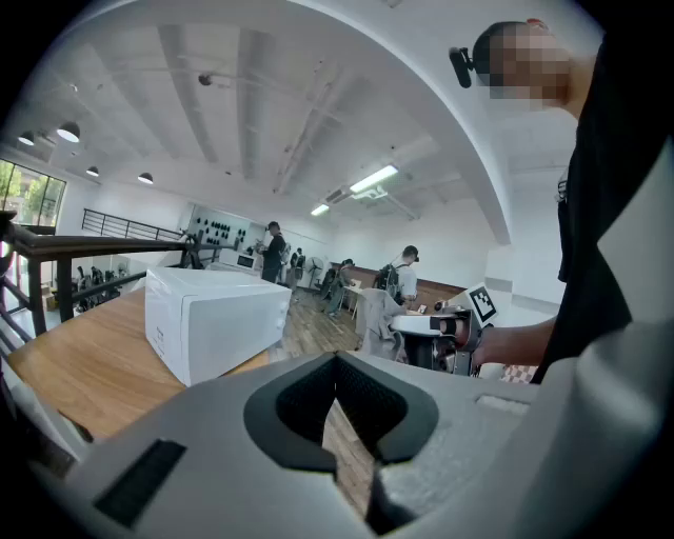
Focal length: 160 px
### Which has more distance from the camera: the spot at pixel 310,351 or the spot at pixel 368,268?
That would be the spot at pixel 368,268.

### Quick one: the spot at pixel 212,215 or the spot at pixel 432,219, which is farther out from the camera?
The spot at pixel 212,215, I'd say.

### What's the camera depth reading for the spot at pixel 315,213 (m)? A rough figure will do.
It's about 5.1 m away.

### Not the pixel distance, the real one: how far is the spot at pixel 315,213 from the spot at pixel 368,268 (m)? A rough figure will do.
Around 2.5 m, point to point.

### Range to the spot at pixel 201,185 (m)? A rough figure will do.
That's 4.2 m.

